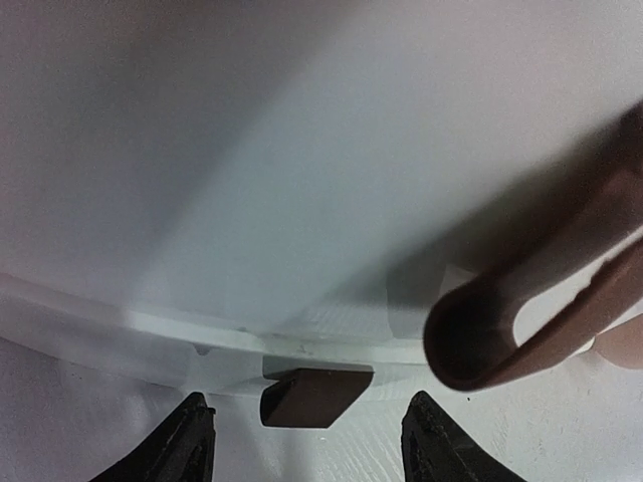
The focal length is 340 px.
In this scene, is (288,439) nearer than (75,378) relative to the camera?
No

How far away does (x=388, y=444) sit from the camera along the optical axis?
13.2 cm

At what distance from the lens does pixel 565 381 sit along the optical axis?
0.21 metres

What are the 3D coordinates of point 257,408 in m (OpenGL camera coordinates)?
(-0.022, -0.067, -0.121)

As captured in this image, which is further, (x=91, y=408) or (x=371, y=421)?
(x=371, y=421)

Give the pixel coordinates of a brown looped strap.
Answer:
(522,332)

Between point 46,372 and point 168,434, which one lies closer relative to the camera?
point 168,434

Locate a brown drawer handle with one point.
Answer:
(313, 397)

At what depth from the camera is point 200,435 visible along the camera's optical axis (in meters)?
0.08

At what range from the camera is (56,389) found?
0.09 m

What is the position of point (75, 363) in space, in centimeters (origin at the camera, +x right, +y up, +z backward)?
(-8.7, -4.7, -9.9)

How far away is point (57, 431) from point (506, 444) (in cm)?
22.3

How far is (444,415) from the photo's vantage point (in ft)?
0.25

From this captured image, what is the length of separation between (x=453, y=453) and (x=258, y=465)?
0.263ft

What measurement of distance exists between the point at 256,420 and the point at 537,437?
0.19m

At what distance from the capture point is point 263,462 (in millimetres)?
110

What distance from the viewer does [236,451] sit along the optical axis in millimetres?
109

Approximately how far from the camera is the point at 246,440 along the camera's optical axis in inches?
4.42

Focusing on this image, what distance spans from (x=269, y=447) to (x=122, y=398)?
0.06 meters
